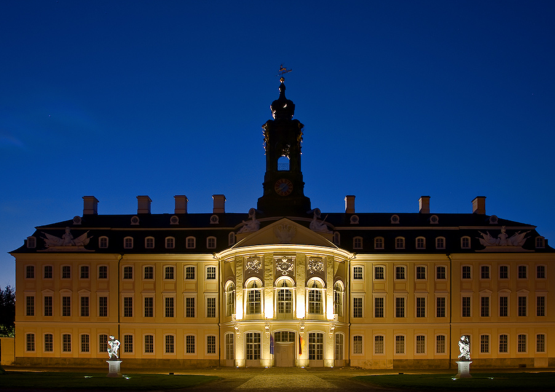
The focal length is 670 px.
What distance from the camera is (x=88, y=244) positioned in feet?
199

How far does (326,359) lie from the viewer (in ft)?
175

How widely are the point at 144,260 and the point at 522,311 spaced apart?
33.8 meters

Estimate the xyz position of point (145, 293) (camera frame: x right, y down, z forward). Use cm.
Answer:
(-1164, 863, 5957)

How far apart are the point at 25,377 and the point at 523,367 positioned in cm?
4074

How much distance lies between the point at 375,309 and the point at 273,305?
35.2 ft

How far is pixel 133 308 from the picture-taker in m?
59.5

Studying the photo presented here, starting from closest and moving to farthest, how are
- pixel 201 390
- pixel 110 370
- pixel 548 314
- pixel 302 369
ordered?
pixel 201 390, pixel 110 370, pixel 302 369, pixel 548 314

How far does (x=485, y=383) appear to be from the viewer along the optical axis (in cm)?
3216

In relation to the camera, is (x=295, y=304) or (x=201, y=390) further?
(x=295, y=304)

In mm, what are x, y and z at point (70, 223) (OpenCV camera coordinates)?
(-19132, 2595, 62517)

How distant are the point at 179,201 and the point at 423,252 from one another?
23.5 meters

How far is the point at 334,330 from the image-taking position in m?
54.5

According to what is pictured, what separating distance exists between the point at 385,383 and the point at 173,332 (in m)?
29.7

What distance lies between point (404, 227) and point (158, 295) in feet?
74.7

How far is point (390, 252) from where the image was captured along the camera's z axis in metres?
59.3

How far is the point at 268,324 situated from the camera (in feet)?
173

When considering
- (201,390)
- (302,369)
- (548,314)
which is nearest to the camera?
(201,390)

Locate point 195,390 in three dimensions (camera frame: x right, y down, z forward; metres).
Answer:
(-3.82, 9.01, 31.11)

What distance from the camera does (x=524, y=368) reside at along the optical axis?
56.0 meters

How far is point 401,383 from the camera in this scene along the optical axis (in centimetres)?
3272

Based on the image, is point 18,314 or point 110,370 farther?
point 18,314

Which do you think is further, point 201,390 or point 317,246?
point 317,246
